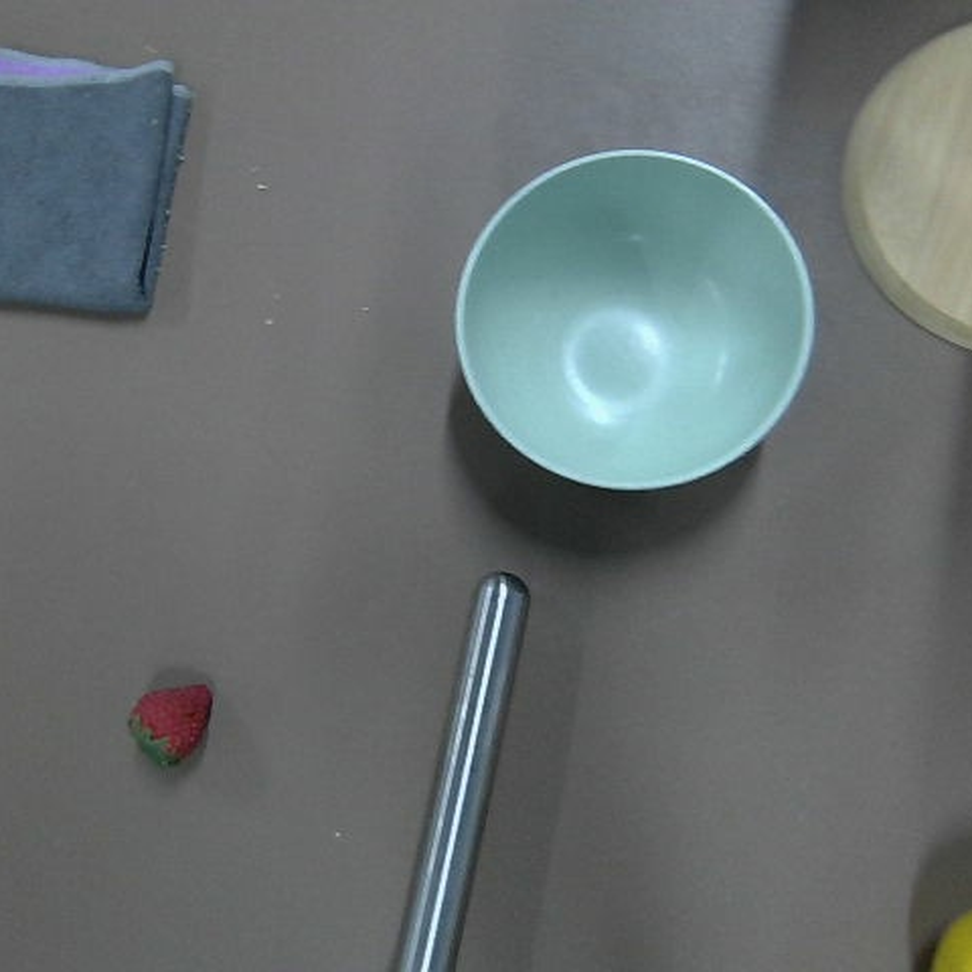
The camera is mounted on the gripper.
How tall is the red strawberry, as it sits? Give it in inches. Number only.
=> 1.2
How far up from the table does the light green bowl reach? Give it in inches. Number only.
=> 2.1
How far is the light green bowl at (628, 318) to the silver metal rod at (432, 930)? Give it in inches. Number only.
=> 10.4
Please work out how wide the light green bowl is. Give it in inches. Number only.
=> 5.2
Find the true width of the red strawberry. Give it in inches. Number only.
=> 1.2
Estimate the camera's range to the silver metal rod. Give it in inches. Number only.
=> 14.5
